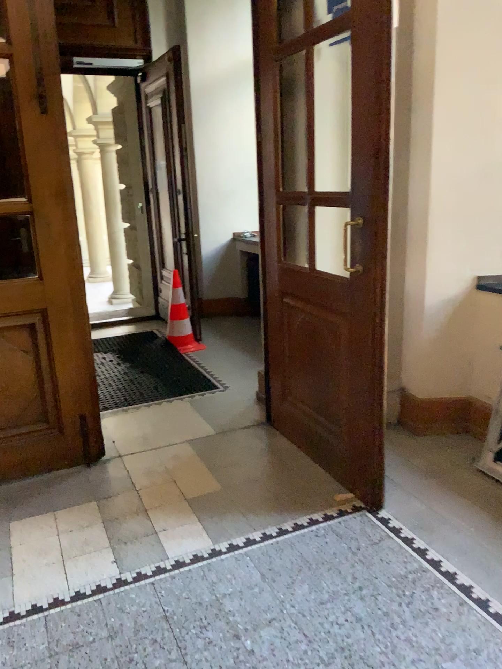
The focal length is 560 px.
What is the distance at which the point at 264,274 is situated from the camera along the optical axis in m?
3.31

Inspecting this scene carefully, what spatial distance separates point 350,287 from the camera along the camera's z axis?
2.50 m

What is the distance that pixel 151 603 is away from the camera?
2059mm

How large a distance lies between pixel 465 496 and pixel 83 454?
6.55 ft

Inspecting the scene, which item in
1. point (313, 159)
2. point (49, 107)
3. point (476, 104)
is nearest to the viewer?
point (49, 107)

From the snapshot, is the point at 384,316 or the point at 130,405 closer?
the point at 384,316

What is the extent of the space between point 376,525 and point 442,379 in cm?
116

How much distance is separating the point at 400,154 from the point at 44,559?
260 centimetres

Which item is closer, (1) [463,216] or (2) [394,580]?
(2) [394,580]

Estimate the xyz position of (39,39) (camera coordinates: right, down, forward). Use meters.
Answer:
(-0.96, -1.31, 2.53)

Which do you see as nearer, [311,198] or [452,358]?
[311,198]

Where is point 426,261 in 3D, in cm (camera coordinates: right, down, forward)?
(99, -37, 313)

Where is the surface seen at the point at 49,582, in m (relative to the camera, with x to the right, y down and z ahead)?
(-0.78, 1.00, 2.18)

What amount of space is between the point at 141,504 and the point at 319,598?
3.35 feet

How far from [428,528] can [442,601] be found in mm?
442

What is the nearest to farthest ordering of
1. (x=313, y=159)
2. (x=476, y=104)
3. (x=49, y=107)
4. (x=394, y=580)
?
(x=394, y=580)
(x=49, y=107)
(x=476, y=104)
(x=313, y=159)

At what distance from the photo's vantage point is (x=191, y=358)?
16.2ft

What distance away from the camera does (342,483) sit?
109 inches

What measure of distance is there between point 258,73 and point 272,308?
4.18ft

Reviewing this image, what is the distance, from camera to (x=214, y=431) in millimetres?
3477

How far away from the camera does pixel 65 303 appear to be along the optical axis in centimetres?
286

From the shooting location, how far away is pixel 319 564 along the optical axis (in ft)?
7.34

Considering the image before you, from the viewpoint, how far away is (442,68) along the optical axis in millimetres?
2828
